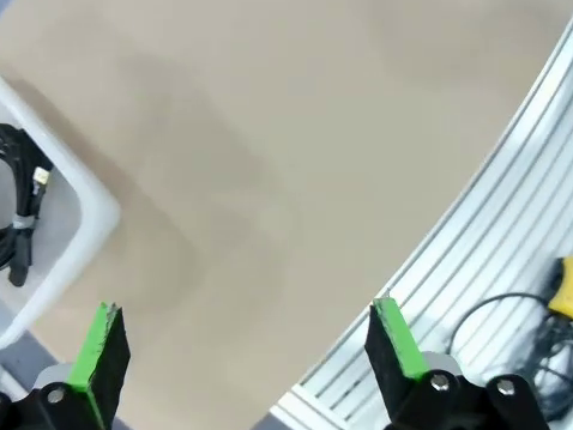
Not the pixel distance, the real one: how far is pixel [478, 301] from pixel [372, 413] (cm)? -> 22.8 centimeters
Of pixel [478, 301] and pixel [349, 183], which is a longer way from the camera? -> pixel [478, 301]
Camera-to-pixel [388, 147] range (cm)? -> 44.4 centimeters
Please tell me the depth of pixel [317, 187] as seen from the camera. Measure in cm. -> 44.7 centimeters
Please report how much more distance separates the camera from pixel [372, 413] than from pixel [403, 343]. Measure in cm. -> 47.6 centimeters
